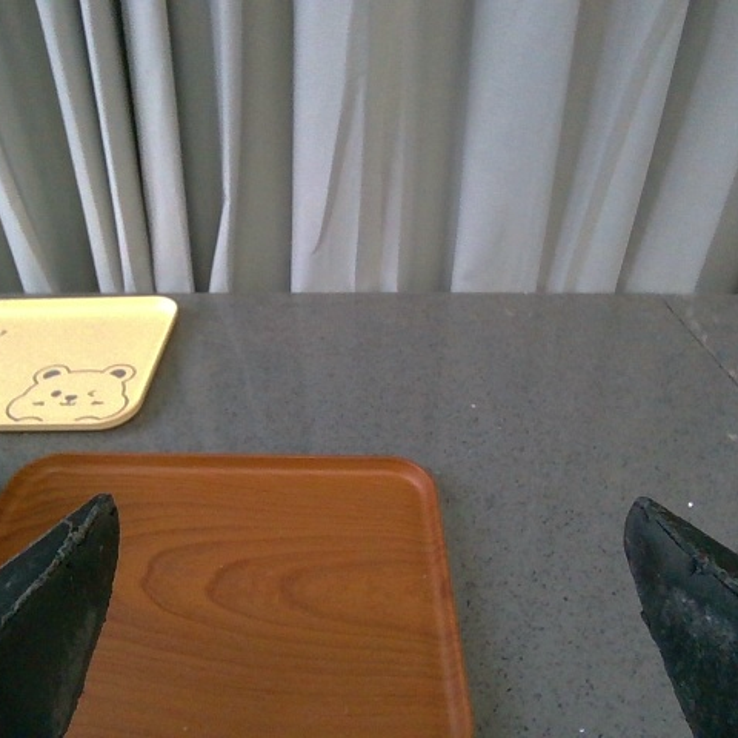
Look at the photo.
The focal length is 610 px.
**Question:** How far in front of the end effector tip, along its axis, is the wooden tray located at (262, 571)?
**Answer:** The wooden tray located at (262, 571): 19.4 cm.

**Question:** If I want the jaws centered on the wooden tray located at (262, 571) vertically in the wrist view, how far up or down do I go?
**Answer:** A correction of 22.7 cm down.

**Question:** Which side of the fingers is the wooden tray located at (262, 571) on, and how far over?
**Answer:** Around 4.6 cm left.

